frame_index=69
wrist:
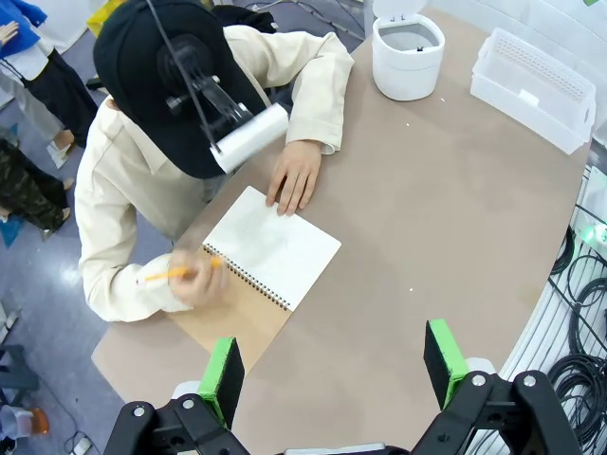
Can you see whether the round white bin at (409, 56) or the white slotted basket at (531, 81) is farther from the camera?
the white slotted basket
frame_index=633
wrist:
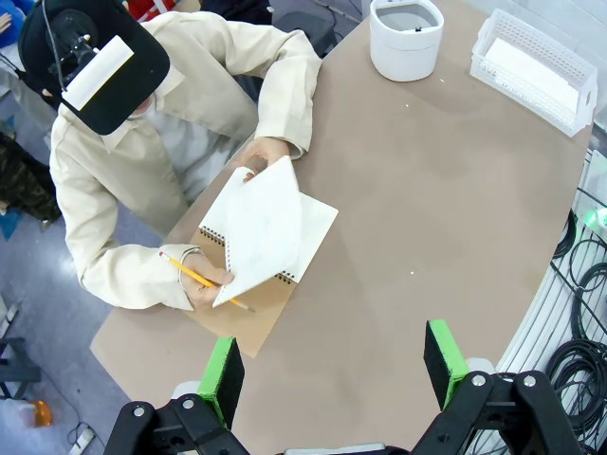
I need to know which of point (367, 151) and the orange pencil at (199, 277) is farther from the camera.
point (367, 151)
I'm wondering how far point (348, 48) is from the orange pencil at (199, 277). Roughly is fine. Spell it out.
fifty-seven centimetres
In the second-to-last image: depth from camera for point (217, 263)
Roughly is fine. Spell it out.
fifty-two centimetres
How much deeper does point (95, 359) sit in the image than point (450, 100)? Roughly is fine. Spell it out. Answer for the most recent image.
eighty centimetres
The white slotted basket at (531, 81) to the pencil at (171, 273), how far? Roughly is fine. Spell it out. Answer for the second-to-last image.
eighty-eight centimetres
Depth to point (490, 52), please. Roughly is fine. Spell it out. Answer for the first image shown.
sixty-four centimetres
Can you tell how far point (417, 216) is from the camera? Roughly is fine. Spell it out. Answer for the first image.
fifty-seven centimetres
